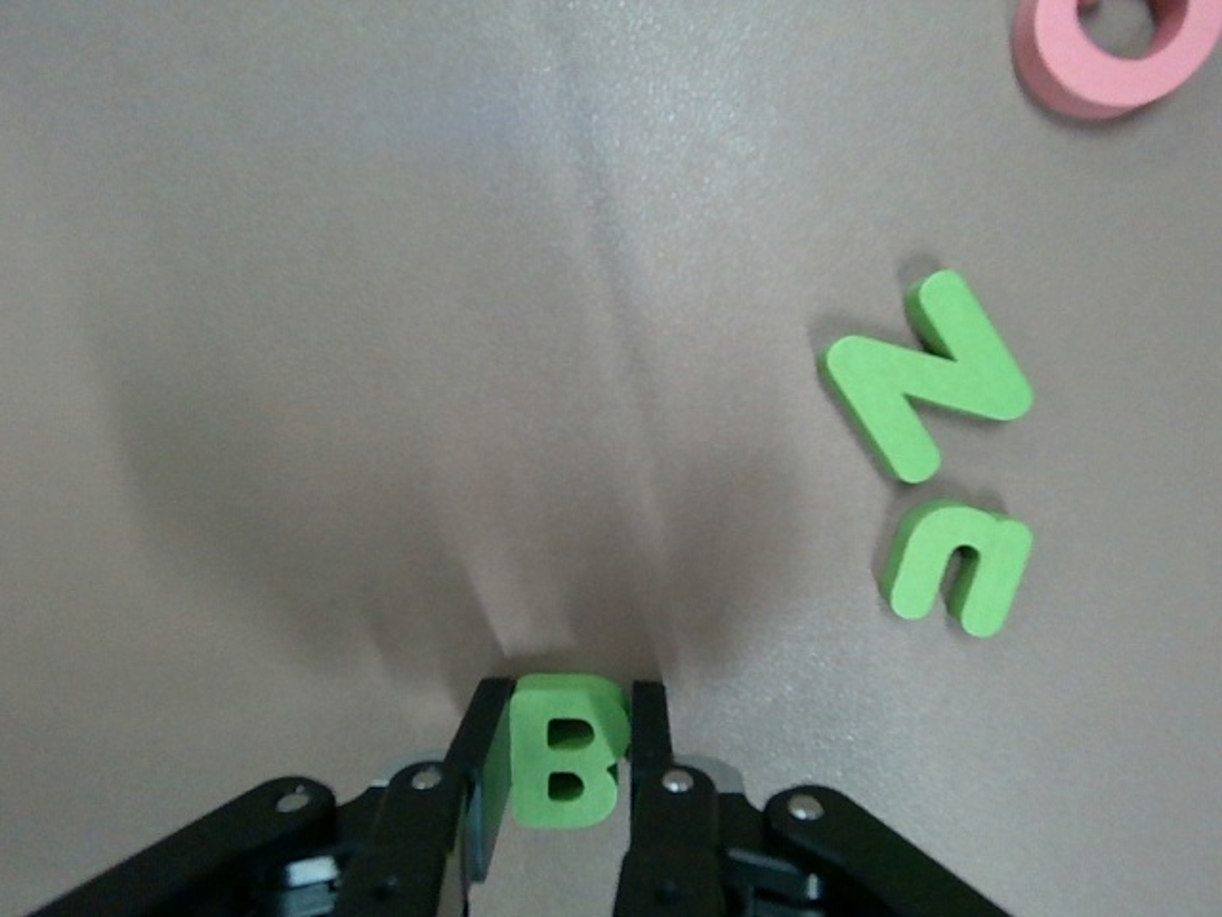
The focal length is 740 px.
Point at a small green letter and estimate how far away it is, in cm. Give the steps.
Pixel: (944, 526)
Edge pixels: (892, 547), (1018, 586)
Size in the image = √((1018 - 892)² + (586 - 547)²) = 132 px
Real size ≈ 2.5 cm
Distance from the camera = focal length · real size / size in the image = 740 · 2.5 / 132 = 14.0 cm
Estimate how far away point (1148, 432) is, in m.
0.147
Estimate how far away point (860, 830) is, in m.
0.105
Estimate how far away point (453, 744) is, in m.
0.133
